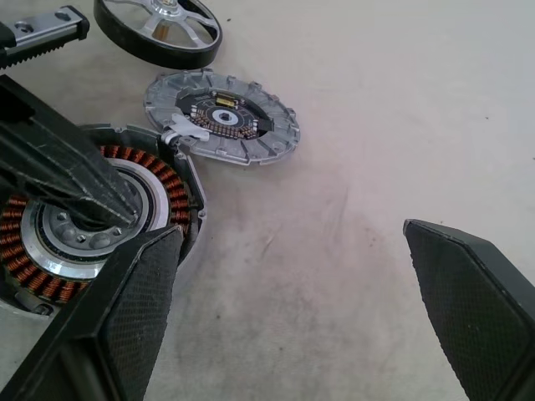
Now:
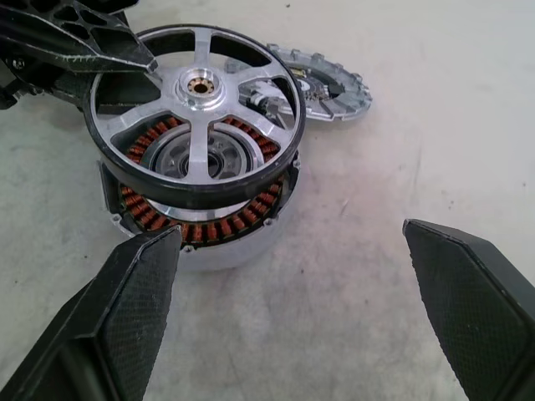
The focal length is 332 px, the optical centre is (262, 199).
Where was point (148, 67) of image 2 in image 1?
moved
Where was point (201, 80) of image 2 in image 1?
moved
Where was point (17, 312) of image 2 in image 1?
out of view
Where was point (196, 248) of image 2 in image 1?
hidden
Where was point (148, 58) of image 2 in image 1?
moved
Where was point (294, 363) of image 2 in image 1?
out of view
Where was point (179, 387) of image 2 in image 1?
out of view
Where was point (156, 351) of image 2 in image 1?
on the gripper
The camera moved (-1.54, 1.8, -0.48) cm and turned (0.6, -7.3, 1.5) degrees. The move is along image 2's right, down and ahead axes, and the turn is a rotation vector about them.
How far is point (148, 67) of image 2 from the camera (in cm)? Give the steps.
Same point in image 1: it moved, so can't triangulate
Estimated depth: about 10.3 cm
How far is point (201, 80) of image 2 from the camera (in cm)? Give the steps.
Same point in image 1: it moved, so can't triangulate
Estimated depth: about 11.2 cm
